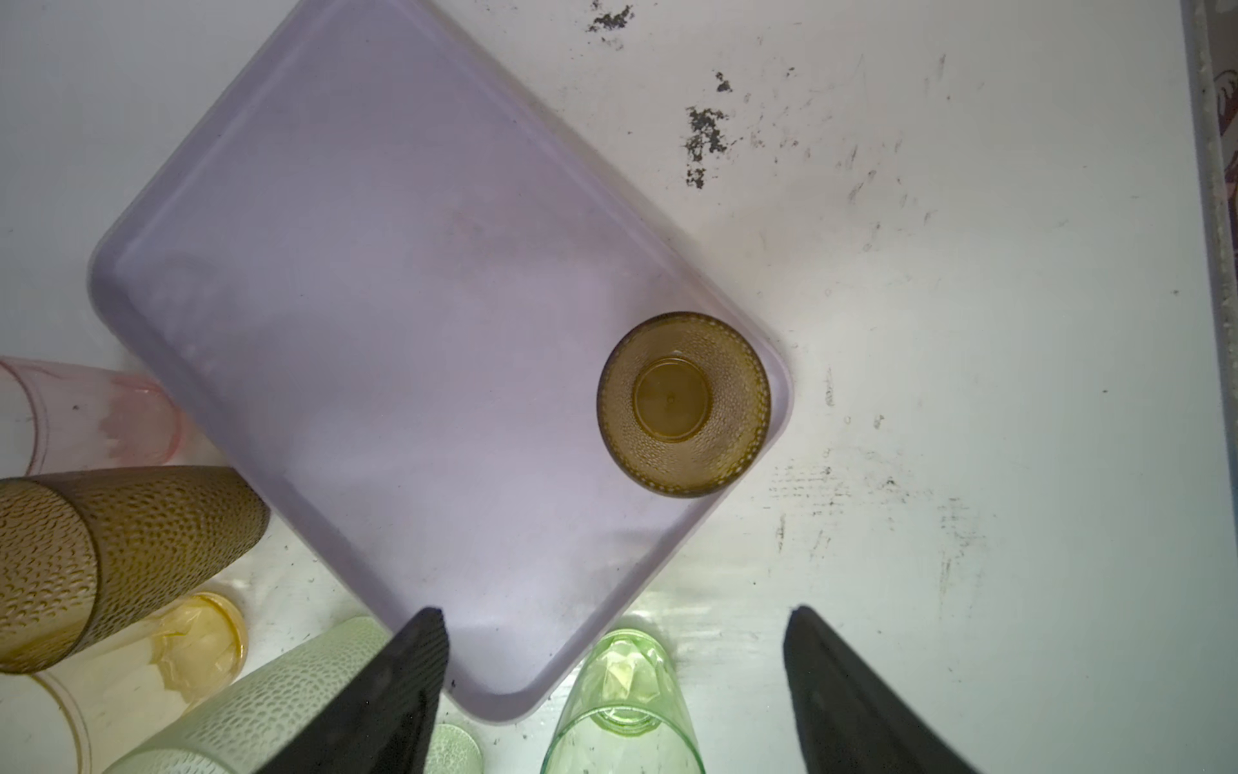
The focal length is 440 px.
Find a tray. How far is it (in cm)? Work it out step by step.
Position in the image: (376, 278)
Edges: (204, 118), (660, 566)
Apparent size = √((660 - 204)² + (566 - 118)²) = 639 px
Actual size ≈ 38.9 cm
Depth = focal length × actual size / apparent size = 440 × 38.9 / 639 = 26.8 cm
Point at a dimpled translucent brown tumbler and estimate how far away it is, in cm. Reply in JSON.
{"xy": [113, 541], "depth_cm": 18.7}
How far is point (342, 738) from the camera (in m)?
0.06
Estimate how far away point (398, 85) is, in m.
0.28
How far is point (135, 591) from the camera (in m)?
0.20
